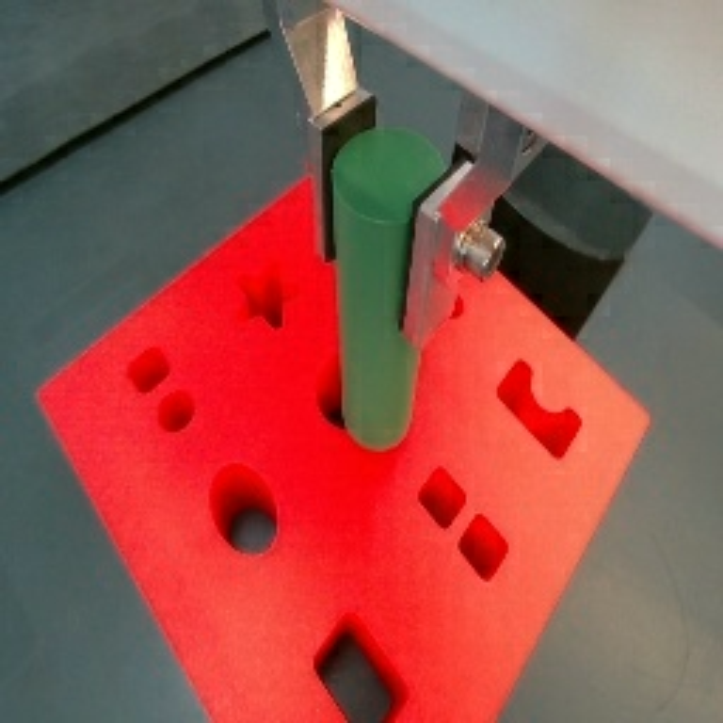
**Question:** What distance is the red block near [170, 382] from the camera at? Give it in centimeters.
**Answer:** Roughly 22.5 centimeters.

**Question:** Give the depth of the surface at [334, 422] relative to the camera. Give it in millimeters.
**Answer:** It's 265 millimeters away.

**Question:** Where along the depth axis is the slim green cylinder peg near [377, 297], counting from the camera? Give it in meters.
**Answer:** The depth is 0.133 meters.

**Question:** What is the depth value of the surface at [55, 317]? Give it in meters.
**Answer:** Its depth is about 0.295 meters.

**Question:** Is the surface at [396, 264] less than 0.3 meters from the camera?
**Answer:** yes

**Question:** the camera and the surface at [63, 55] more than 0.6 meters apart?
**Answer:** no

